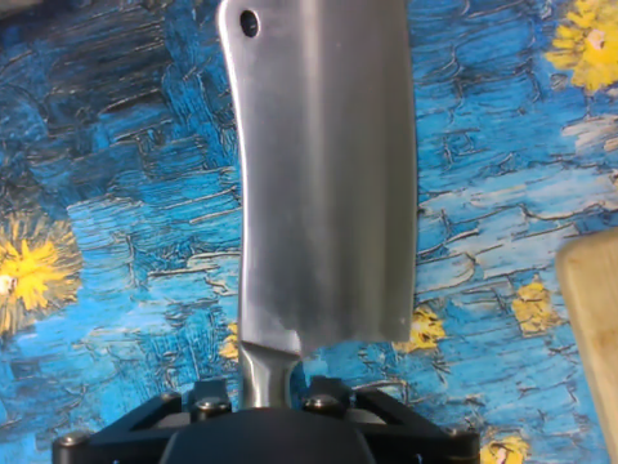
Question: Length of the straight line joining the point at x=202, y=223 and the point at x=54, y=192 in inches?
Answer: about 2.8 inches

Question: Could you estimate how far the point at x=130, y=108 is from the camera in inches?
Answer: about 10.5 inches

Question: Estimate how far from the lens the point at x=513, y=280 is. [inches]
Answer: about 10.8 inches

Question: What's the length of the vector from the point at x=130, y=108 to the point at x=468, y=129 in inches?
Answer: about 6.1 inches

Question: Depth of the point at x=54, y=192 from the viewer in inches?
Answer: about 10.6 inches

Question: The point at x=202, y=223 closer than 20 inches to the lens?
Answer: yes

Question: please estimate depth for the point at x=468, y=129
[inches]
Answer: about 10.7 inches

